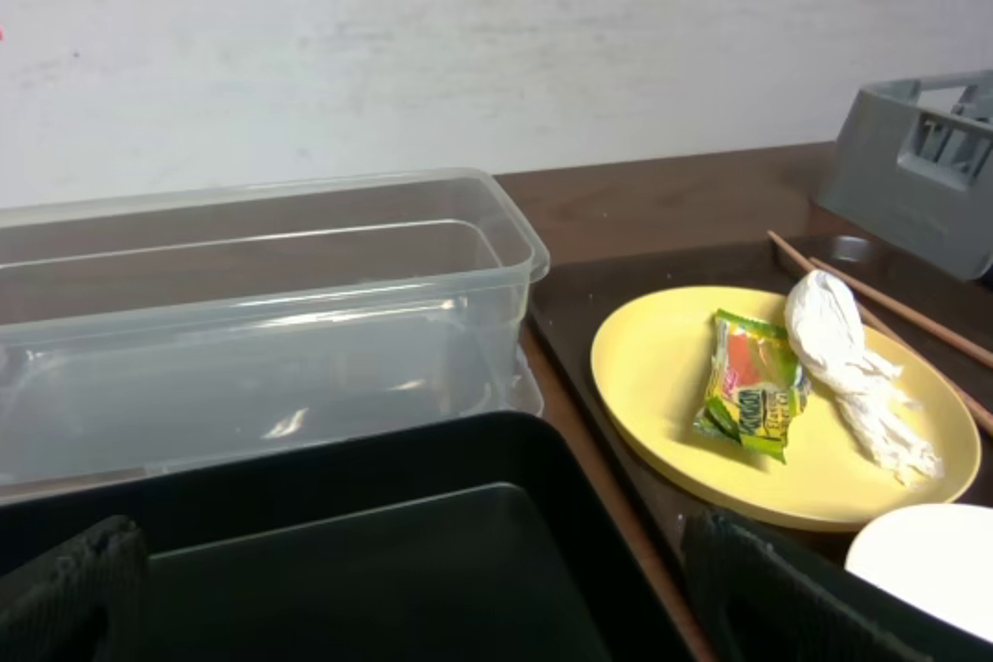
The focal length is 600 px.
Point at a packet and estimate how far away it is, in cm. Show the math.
Pixel: (754, 379)
Endpoints: (711, 373), (806, 400)
Span in pixels = sqrt((806 - 711)**2 + (400 - 373)**2) = 99 px
Physical span ~ 5.2 cm
Depth = focal length * physical span / span in pixels = 600 * 5.2 / 99 = 31.5 cm
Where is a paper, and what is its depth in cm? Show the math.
Pixel: (857, 370)
Endpoints: (798, 282), (912, 469)
Span in pixels = sqrt((912 - 798)**2 + (469 - 282)**2) = 219 px
Physical span ~ 11.5 cm
Depth = focal length * physical span / span in pixels = 600 * 11.5 / 219 = 31.5 cm
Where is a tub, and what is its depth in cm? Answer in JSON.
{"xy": [206, 212], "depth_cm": 36.0}
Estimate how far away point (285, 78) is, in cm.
52.3
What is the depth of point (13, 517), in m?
0.25
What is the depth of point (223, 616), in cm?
24.3
